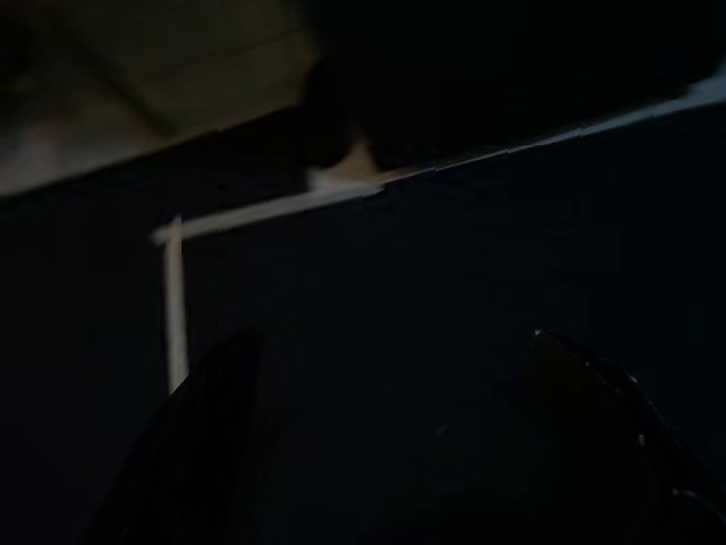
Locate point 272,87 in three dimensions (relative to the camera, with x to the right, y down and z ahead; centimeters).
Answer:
(-16.7, -32.6, 81.9)

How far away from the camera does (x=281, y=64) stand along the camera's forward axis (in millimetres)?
821

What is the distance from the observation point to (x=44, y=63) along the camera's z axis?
2.971ft

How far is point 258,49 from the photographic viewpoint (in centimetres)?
84.2

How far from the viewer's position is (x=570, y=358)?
0.096m

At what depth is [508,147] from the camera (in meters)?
0.561

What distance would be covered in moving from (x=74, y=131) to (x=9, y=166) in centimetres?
12.6

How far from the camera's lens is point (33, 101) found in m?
0.889

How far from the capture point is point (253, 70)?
2.747ft

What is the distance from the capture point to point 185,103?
86.3 centimetres

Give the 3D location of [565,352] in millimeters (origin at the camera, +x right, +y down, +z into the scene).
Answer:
(43, 17, 98)

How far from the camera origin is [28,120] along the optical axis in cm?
84.8

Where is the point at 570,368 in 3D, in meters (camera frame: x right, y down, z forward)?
(0.042, 0.020, 0.095)
